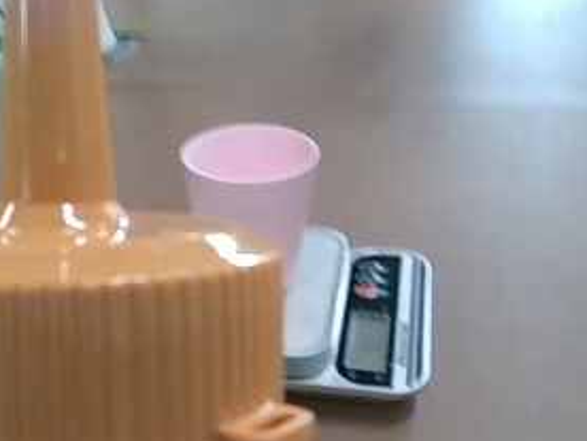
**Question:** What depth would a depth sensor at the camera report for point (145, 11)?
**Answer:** 121.2 centimeters

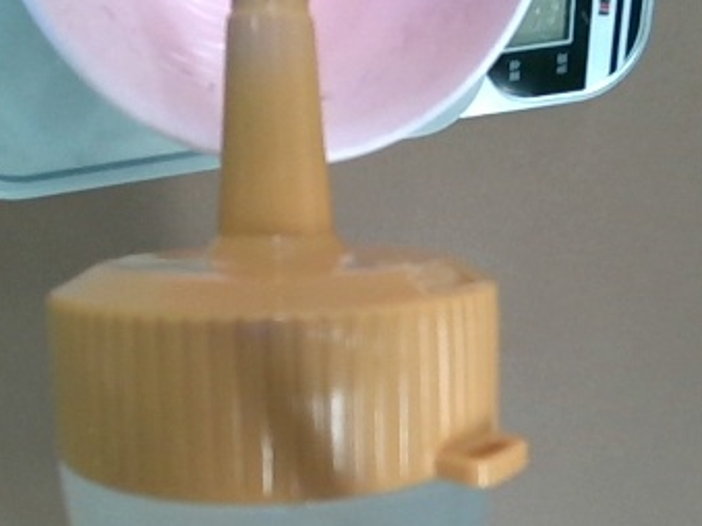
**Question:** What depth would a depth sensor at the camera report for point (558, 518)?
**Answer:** 37.2 centimeters

